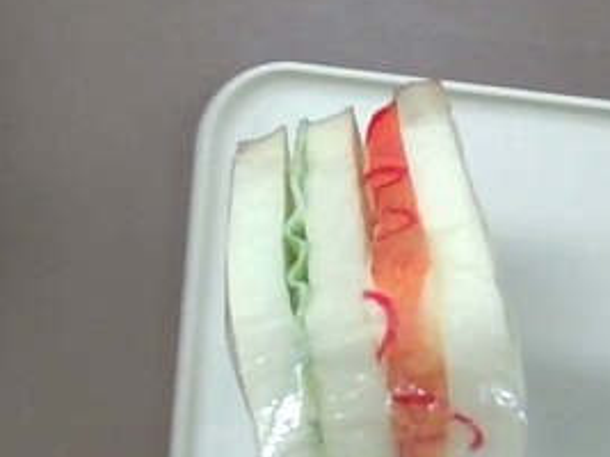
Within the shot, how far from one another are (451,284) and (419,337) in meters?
0.012

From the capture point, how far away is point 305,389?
5.91 inches

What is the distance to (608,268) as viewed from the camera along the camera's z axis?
0.334 meters

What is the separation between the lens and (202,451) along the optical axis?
1.220ft

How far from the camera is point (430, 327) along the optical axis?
0.492 feet

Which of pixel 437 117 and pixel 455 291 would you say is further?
pixel 437 117

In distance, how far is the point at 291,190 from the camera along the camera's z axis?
0.183m

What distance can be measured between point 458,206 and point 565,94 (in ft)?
0.624

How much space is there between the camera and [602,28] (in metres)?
0.332

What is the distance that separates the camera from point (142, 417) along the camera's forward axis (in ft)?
1.239

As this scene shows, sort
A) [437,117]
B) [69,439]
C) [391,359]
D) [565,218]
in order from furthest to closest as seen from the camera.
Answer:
[69,439], [565,218], [437,117], [391,359]

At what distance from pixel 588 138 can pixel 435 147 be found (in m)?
0.177

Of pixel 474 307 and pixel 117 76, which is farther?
pixel 117 76

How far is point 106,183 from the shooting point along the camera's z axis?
14.81 inches

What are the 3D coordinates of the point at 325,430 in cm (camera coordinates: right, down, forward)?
(0.3, 3.3, 14.2)

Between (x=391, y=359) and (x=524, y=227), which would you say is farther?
(x=524, y=227)

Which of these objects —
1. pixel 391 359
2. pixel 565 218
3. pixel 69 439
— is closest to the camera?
pixel 391 359

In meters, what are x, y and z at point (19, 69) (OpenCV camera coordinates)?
(-0.111, -0.062, 0.381)

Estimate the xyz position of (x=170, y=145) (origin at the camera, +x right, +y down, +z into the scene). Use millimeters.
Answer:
(-52, -32, 370)

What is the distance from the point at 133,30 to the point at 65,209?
7.6 cm

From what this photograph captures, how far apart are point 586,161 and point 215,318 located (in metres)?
0.160

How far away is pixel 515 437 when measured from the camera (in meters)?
0.140

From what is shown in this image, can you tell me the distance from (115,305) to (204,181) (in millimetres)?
64
